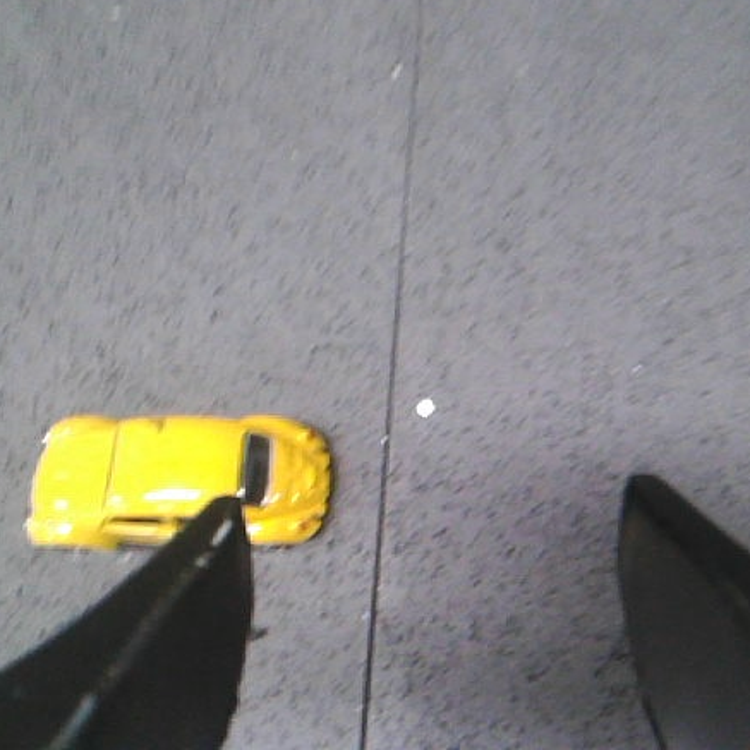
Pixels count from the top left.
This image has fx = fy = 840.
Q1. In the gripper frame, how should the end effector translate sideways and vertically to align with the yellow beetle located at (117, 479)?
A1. left 110mm, then down 82mm

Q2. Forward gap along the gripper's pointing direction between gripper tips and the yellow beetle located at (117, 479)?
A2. approximately 153mm

